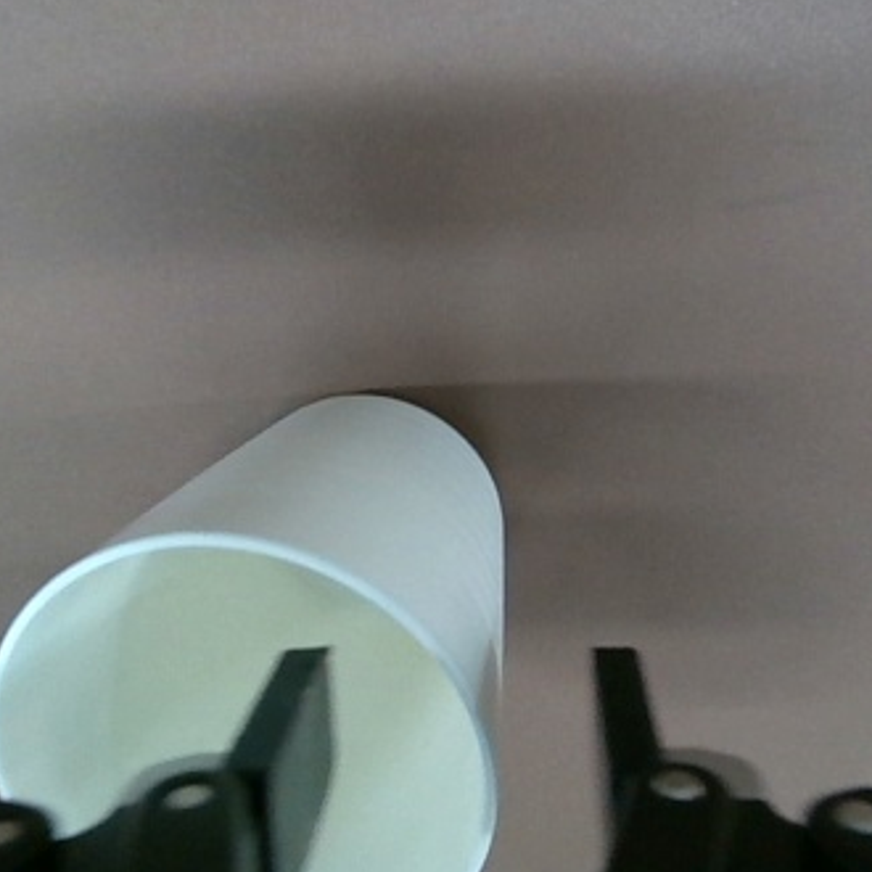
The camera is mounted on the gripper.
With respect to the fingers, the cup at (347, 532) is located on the left.
